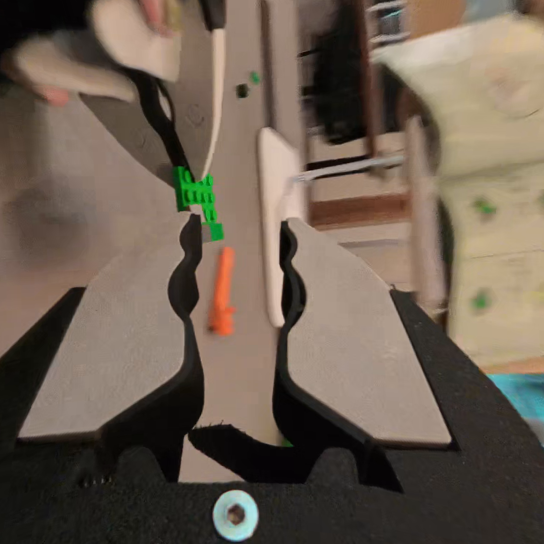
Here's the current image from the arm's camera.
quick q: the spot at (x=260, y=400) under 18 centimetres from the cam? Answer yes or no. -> No.
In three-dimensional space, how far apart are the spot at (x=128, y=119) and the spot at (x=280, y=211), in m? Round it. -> 0.32 metres.
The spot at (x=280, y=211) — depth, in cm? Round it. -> 46 centimetres.
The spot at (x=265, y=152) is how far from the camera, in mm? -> 419 millimetres.
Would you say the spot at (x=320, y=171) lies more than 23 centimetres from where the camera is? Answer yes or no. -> Yes.
